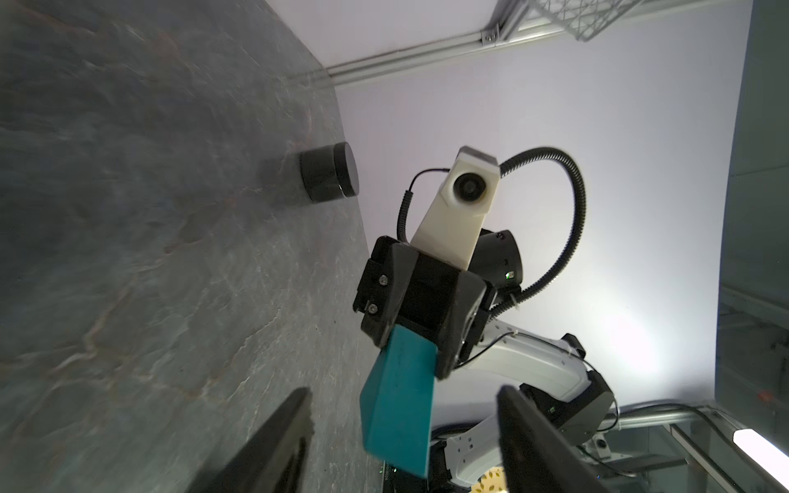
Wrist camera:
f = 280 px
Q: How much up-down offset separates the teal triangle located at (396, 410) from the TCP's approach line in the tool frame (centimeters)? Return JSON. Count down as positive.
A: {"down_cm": 2.2}
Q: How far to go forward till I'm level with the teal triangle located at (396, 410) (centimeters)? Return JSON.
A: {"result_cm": 1.1}
